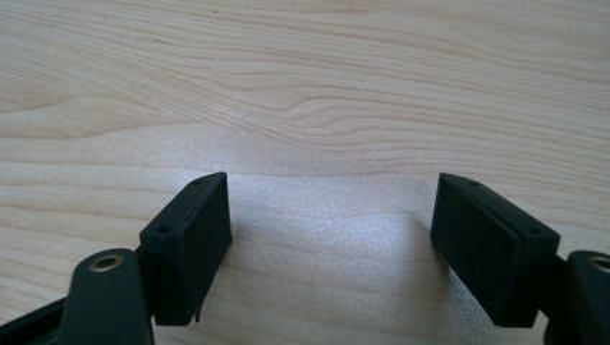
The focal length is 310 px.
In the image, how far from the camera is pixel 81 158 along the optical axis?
0.119 metres

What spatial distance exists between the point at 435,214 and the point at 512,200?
0.038 metres

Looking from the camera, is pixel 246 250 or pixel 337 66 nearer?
pixel 246 250

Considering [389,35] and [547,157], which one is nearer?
[547,157]

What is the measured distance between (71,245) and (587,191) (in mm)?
180

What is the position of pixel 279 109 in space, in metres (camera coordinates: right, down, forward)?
(-0.010, -0.027, 0.131)

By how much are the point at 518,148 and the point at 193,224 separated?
122mm

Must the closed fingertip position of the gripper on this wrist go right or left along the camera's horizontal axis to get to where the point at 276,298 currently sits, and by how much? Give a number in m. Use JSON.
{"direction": "left", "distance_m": 0.017}

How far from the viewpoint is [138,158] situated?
0.391 feet

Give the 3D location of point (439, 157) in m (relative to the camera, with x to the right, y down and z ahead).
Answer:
(0.052, -0.006, 0.119)

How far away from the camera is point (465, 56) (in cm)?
14.7

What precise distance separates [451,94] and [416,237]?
0.070m

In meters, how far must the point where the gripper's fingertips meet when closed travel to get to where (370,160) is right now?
0.022

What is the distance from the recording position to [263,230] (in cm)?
10.5

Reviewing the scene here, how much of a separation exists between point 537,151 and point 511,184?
0.068 feet

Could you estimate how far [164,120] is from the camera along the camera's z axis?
128 mm

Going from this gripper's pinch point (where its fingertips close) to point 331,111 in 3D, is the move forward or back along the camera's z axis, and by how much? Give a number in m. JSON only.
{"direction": "forward", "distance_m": 0.018}

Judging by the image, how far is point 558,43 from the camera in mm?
151

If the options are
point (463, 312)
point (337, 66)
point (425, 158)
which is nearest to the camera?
point (463, 312)

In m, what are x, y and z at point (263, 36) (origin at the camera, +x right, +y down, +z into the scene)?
(-0.020, -0.068, 0.155)

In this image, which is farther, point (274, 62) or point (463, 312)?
point (274, 62)

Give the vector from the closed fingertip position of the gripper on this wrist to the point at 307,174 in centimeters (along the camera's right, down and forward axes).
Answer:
(-0.8, -0.8, 0.3)

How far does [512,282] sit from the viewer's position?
0.200 ft

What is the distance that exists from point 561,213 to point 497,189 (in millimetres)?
22

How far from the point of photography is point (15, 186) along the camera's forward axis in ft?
0.372

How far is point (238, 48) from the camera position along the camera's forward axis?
0.151 m

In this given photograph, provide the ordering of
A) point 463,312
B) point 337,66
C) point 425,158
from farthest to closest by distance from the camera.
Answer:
point 337,66 > point 425,158 > point 463,312
